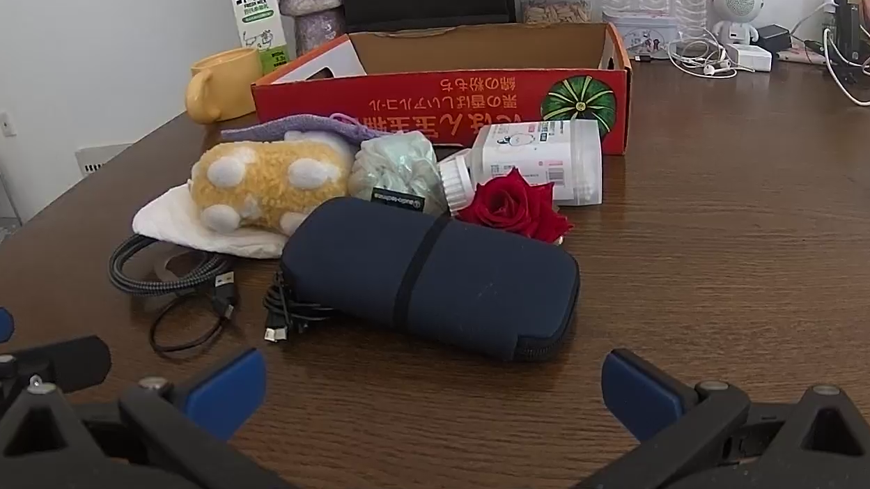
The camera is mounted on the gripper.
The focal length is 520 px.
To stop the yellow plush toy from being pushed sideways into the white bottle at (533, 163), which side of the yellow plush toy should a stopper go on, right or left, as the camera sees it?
right

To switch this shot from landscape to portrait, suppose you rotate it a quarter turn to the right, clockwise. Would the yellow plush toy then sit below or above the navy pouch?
above

